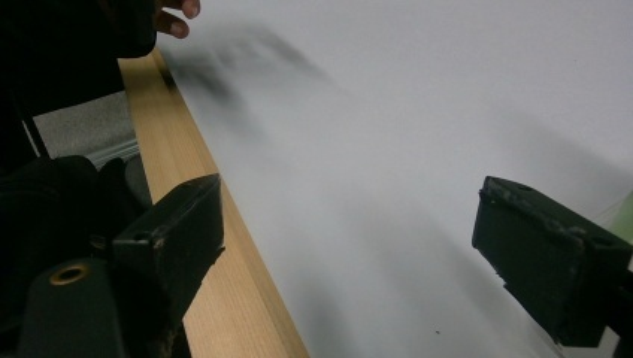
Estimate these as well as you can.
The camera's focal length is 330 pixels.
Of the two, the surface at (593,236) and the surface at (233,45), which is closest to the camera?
the surface at (593,236)
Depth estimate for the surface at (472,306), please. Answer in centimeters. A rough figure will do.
17 cm
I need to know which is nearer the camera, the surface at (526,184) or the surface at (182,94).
the surface at (526,184)
